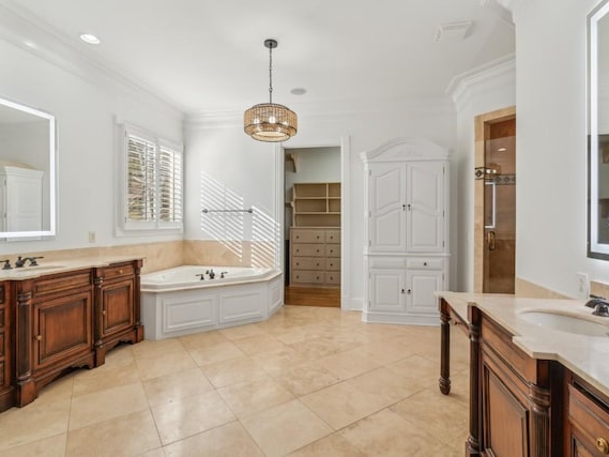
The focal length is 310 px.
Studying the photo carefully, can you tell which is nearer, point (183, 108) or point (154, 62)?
point (154, 62)

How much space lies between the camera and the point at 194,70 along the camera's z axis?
137 inches

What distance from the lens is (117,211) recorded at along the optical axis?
363 centimetres

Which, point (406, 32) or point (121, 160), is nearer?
point (406, 32)

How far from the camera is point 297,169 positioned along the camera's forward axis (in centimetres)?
656

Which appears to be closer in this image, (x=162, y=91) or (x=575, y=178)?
(x=575, y=178)

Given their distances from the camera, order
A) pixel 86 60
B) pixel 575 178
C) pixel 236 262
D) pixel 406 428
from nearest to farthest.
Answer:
pixel 575 178
pixel 406 428
pixel 86 60
pixel 236 262

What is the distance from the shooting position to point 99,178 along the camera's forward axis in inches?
134

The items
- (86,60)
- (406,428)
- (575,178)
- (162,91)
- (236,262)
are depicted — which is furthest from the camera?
(236,262)

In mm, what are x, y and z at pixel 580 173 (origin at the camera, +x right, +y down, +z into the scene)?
(1349, -267, 1495)

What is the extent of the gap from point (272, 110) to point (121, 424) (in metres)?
2.59

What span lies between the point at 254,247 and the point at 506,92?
3.68 metres

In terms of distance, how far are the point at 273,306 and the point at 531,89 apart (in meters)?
3.59

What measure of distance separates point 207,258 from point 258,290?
128 cm

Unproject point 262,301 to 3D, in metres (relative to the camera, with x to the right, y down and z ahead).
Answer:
(-0.53, 0.94, 4.05)

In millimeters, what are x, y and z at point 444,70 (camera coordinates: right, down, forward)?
(1563, -1763, 3443)

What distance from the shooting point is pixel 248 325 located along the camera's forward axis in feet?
12.6

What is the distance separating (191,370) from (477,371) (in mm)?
2216

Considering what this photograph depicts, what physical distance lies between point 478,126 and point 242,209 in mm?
3315

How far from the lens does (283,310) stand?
4.50m

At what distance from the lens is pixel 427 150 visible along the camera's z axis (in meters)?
3.77

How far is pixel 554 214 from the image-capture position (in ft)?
5.56

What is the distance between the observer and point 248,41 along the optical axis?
288 centimetres
